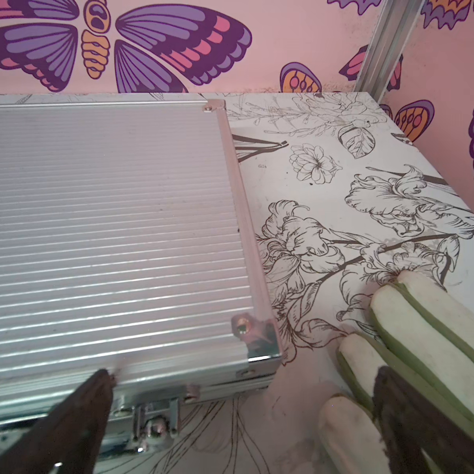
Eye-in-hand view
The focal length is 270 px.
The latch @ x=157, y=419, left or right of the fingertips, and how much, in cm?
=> left: 3.6 cm
